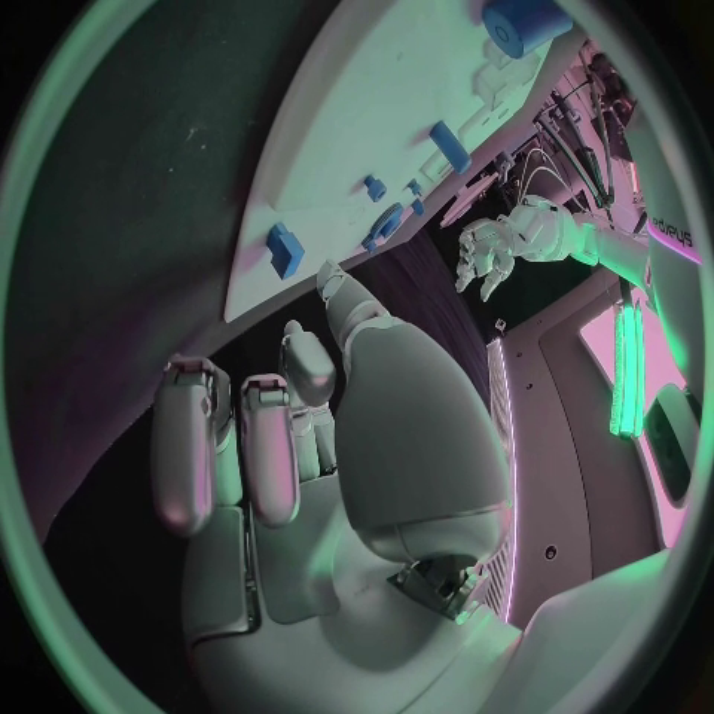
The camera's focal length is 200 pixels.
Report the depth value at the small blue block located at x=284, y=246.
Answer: I'd estimate 11.9 centimeters.
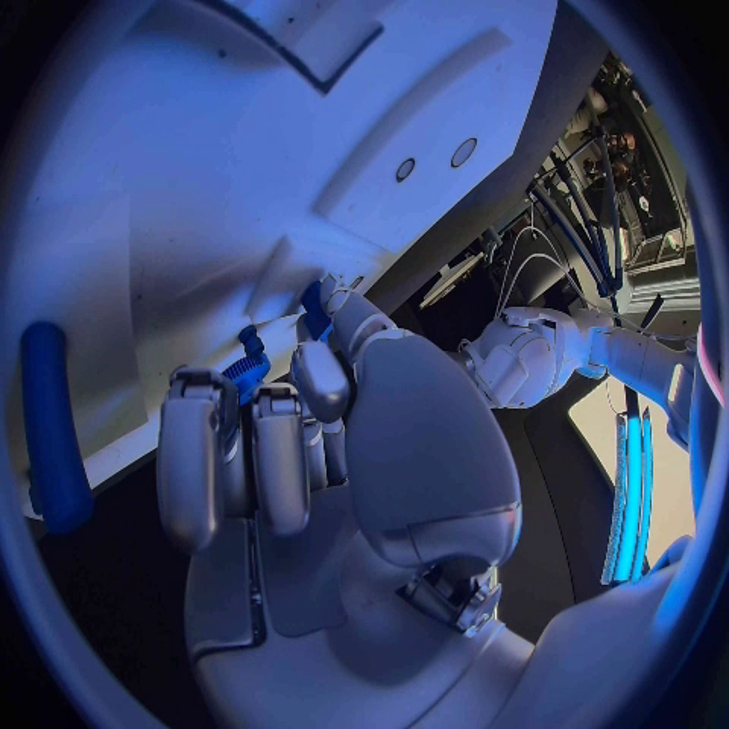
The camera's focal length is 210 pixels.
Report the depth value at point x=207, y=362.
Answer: I'd estimate 12.2 centimeters.
